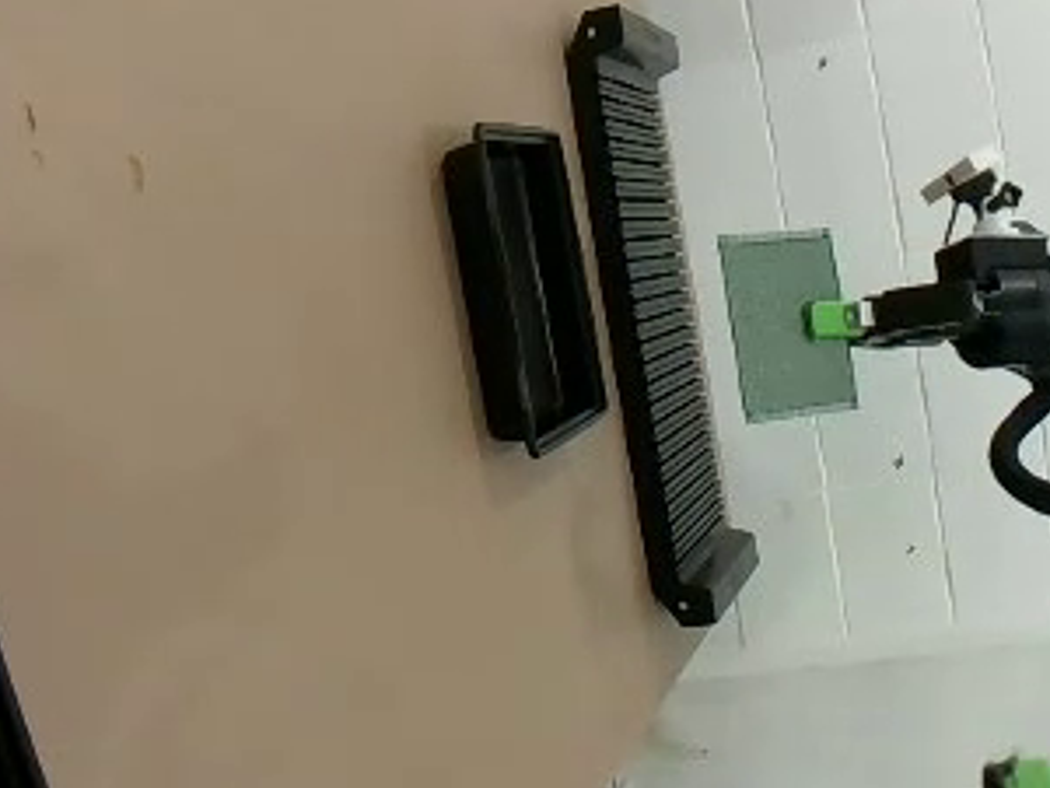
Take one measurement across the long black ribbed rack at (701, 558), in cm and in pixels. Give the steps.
Real size ≈ 47.4 cm
Edges: (612, 7), (710, 622)
Size in the image = √((710 − 612)² + (622 − 7)²) = 623 px
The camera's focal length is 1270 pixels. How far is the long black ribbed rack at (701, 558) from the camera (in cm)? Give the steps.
Distance = focal length × real size ÷ size in the image = 1270 × 47.4 ÷ 623 = 96.6 cm
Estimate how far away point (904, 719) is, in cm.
214.8
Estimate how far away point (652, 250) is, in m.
1.01
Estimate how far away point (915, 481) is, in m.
2.13
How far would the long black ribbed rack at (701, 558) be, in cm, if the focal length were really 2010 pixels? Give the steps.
Distance = focal length × real size ÷ size in the image = 2010 × 47.4 ÷ 623 = 152.9 cm
